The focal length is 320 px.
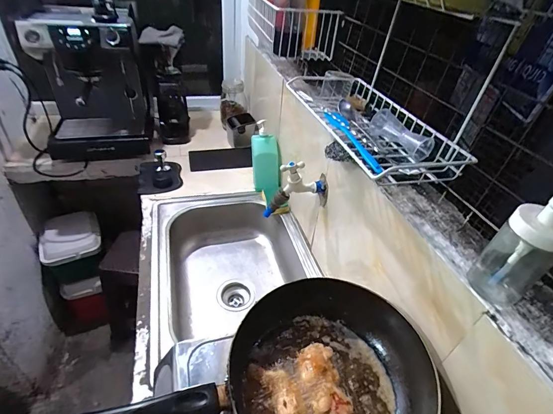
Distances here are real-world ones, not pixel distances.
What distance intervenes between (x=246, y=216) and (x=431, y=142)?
684mm

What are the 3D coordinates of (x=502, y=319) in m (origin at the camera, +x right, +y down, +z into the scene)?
(0.263, 0.132, 0.372)

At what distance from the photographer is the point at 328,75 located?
0.656 metres

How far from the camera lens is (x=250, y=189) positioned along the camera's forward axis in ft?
3.659

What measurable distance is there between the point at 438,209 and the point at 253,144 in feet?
2.143

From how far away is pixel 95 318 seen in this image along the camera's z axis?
1.450 metres

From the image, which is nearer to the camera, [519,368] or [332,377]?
[519,368]

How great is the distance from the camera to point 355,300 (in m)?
0.544

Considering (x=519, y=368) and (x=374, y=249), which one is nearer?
(x=519, y=368)

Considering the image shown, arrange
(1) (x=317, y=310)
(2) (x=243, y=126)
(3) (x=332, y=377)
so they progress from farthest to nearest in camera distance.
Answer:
(2) (x=243, y=126), (1) (x=317, y=310), (3) (x=332, y=377)

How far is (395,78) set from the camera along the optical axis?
621 mm

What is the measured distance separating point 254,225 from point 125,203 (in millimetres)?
929

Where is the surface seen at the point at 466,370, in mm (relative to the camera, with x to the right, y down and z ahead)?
(248, 213, 416)

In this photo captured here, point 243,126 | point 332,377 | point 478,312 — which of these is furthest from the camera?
point 243,126

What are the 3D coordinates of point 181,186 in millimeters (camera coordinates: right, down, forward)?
(-334, -72, 1121)

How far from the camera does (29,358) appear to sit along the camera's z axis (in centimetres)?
116.2

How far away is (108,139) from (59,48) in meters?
0.371

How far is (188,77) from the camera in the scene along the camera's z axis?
2.166 metres

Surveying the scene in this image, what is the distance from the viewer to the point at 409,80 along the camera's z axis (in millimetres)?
587

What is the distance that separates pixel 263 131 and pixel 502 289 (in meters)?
0.815

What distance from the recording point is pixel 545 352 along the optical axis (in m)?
0.345

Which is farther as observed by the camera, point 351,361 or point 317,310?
point 317,310

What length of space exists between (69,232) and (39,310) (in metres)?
0.326
